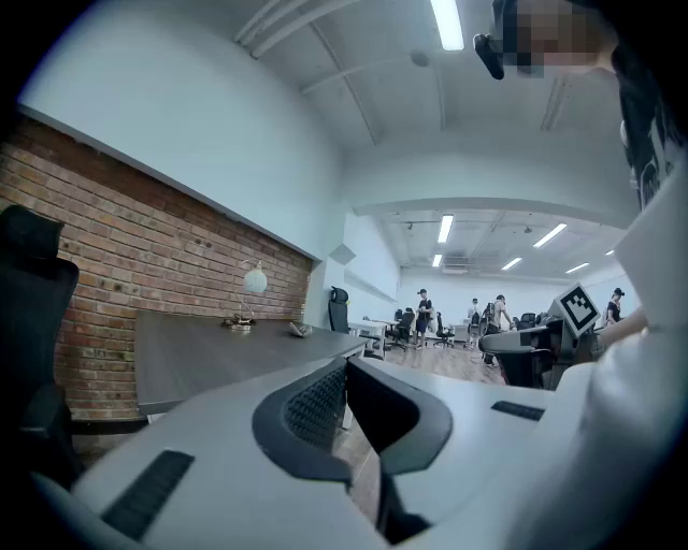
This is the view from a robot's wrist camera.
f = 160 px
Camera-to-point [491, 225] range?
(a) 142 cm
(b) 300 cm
b
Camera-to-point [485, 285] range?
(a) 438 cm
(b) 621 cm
a
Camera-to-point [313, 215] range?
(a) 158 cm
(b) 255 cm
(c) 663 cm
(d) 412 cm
a
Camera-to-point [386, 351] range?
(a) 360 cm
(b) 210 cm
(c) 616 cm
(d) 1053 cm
a
